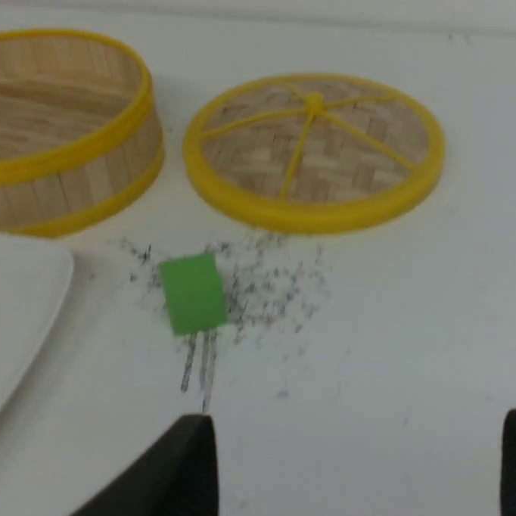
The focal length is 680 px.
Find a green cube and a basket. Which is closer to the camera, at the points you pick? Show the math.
Green cube: pixel (189, 273), depth ≈ 43.2 cm
Basket: pixel (7, 141), depth ≈ 55.6 cm
Depths: 43.2 < 55.6
Closer: green cube
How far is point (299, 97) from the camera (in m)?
0.590
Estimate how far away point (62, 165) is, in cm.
48.1
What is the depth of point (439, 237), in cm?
51.3
